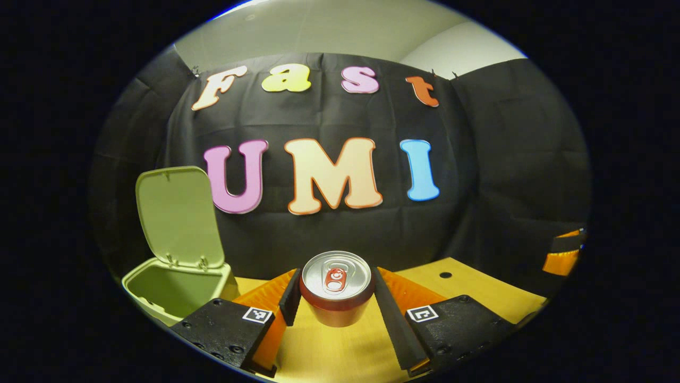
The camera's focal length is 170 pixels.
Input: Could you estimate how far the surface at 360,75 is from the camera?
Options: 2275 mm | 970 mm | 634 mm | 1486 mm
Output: 634 mm
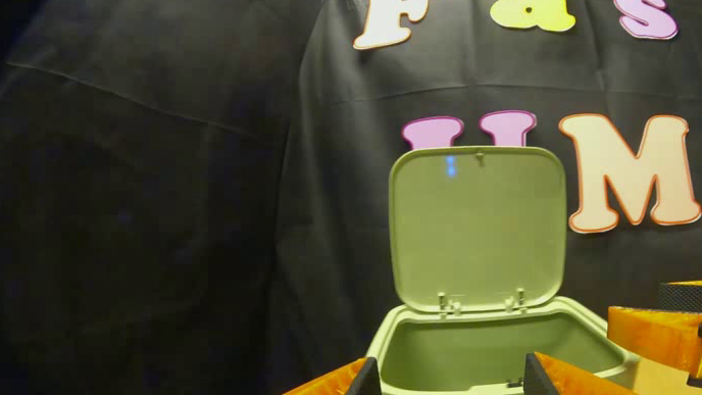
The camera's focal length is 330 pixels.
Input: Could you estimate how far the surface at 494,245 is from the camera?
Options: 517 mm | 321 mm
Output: 321 mm
